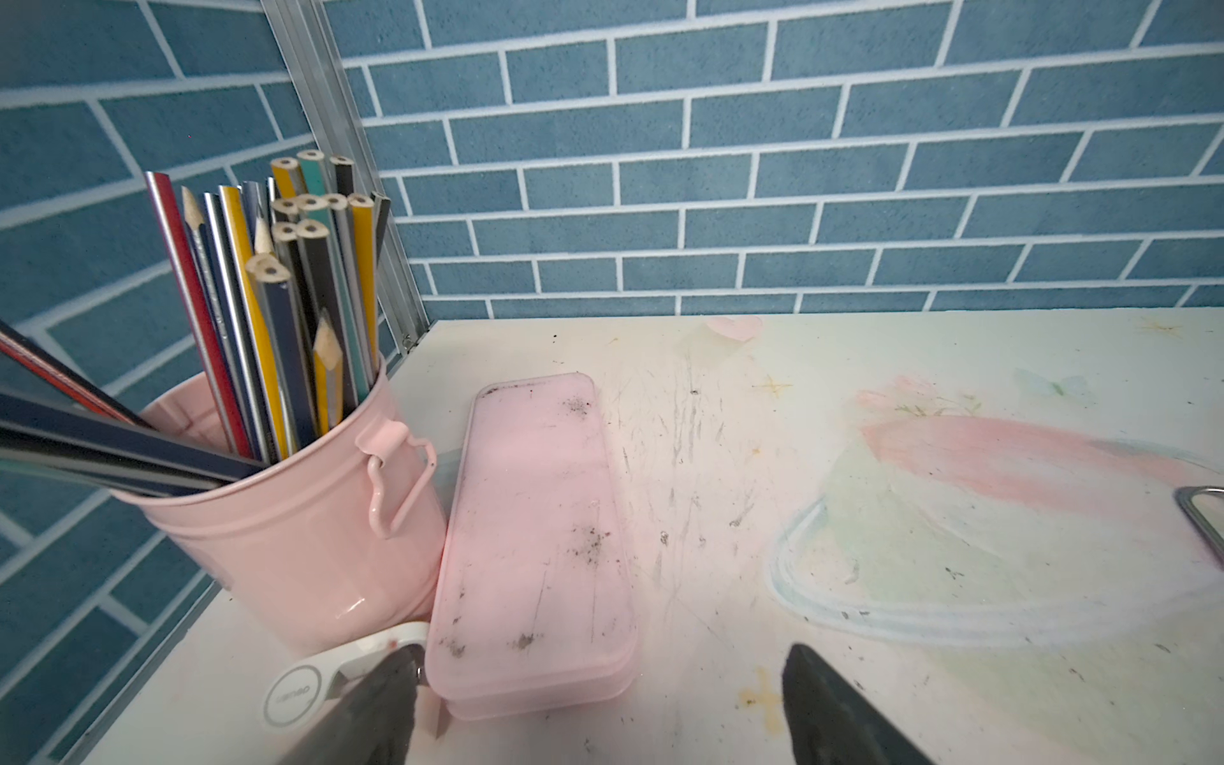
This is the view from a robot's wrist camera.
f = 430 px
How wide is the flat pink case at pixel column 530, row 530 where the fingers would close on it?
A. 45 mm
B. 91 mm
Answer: B
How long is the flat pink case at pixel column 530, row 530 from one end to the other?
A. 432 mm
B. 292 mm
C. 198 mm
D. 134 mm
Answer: C
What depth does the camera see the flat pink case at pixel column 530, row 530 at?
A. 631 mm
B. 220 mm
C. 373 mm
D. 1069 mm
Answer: B
